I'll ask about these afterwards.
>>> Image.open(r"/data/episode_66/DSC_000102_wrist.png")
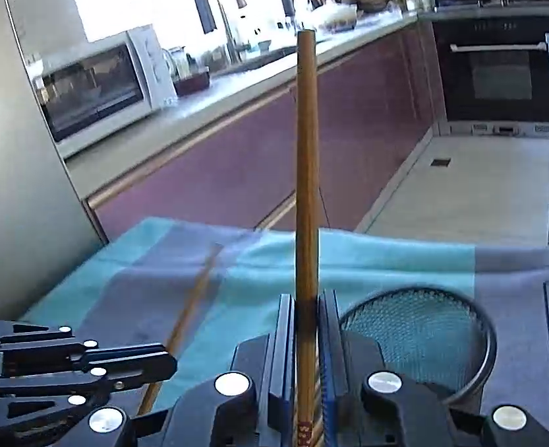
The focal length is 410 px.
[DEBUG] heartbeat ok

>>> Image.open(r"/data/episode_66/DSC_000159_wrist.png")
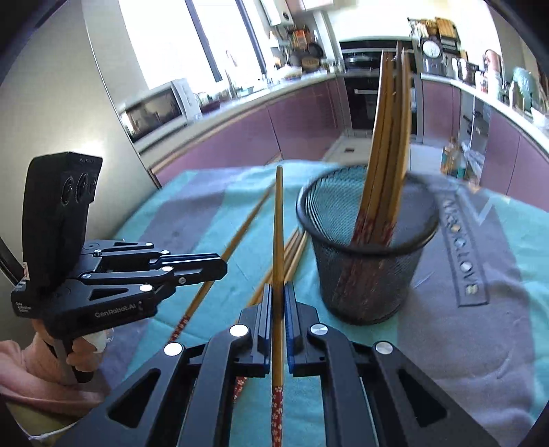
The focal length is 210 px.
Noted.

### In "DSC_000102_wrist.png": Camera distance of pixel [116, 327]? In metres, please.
~0.414 metres

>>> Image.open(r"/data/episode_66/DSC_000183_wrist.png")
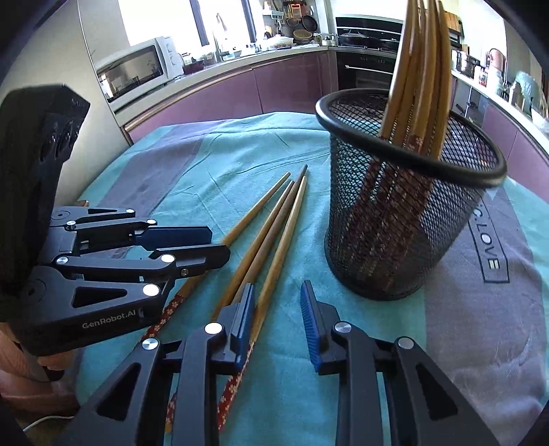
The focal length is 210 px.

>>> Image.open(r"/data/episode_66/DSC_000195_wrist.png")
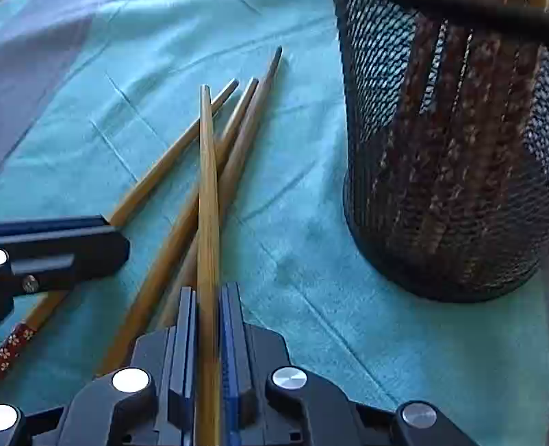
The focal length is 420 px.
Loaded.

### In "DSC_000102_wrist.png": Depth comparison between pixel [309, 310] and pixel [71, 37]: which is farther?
Pixel [71, 37]

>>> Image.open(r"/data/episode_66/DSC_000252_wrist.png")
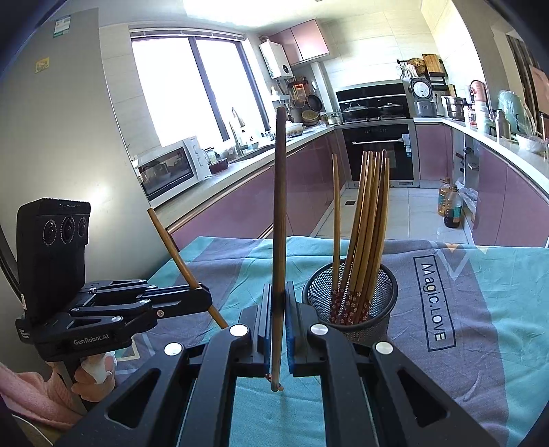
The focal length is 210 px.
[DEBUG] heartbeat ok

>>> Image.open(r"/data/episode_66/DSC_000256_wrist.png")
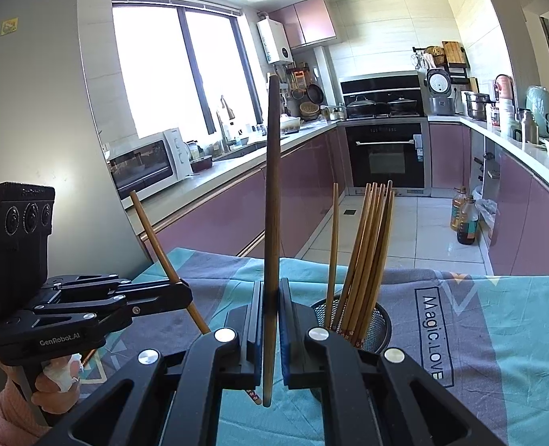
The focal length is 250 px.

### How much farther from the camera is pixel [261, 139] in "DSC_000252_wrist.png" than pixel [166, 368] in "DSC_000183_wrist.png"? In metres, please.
1.791 metres

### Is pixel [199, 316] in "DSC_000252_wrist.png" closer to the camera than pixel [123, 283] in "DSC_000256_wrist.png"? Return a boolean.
False

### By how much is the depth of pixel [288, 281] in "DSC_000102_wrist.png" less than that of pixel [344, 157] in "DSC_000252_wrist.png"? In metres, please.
1.805 metres

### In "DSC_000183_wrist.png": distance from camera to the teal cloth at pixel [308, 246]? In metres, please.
~0.146 metres

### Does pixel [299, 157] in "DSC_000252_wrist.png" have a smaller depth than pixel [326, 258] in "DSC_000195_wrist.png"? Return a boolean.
False

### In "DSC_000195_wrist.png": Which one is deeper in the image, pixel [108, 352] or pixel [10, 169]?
Pixel [10, 169]

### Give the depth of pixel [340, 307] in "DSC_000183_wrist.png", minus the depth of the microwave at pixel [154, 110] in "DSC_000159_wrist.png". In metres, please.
-0.554 metres

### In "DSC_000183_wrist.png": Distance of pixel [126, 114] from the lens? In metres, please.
~0.423 metres

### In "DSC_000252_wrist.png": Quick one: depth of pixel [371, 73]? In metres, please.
~1.810 metres

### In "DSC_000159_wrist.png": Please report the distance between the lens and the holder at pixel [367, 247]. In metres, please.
~0.088 metres

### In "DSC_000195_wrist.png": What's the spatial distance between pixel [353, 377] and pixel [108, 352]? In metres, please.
~0.076 metres

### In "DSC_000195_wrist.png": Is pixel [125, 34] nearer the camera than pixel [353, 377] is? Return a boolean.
False

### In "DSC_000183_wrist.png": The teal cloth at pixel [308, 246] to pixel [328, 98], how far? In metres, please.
~0.097 metres

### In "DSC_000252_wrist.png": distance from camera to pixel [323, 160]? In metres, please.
~1.864 metres

